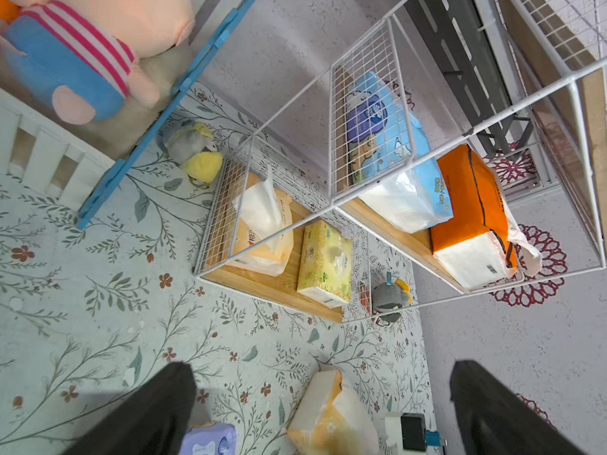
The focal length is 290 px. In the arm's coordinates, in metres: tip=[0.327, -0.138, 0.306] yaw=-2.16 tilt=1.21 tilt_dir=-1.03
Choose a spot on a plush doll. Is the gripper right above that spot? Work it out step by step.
Plush doll: pixel (115, 14)
Going straight down, the gripper lands at: (85, 390)
Offset right in the image ≈ -0.107 m (measured in the arm's xy plane; from this camera angle, the point appears right of the landing spot)
Offset up in the image ≈ 0.259 m
Image right, in the arm's axes = (cos(yaw), sin(yaw)) = (cos(-2.16), sin(-2.16)) = (-0.556, -0.831)
Image up, in the arm's axes = (-sin(yaw), cos(yaw)) = (0.831, -0.556)
Move = offset right × image right + offset up × image up = -0.107 × (-0.556, -0.831) + 0.259 × (0.831, -0.556) = (0.275, -0.055) m
New position = tip + move = (0.327, -0.138) + (0.275, -0.055) = (0.602, -0.193) m
Distance to move = √(0.275² + (-0.055)²) = 0.280 m
Lined up (within 0.02 m)? 0.280 ≥ 0.02, so no
